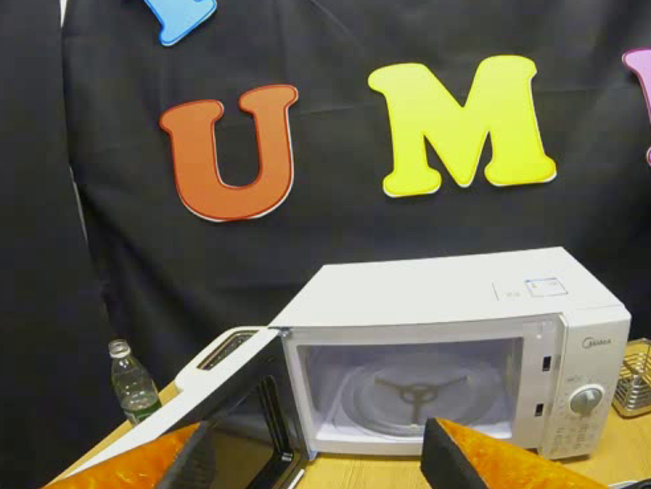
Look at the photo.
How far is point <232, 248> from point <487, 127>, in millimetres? Close to 575 millimetres.
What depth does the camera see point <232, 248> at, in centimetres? Its depth is about 85.0 centimetres.
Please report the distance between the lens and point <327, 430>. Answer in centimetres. Somewhere near 52.7 centimetres.
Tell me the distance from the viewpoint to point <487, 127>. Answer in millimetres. 737 millimetres.
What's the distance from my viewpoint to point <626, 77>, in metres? Its depth is about 0.640 metres.
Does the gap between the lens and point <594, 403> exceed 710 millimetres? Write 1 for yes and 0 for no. 0
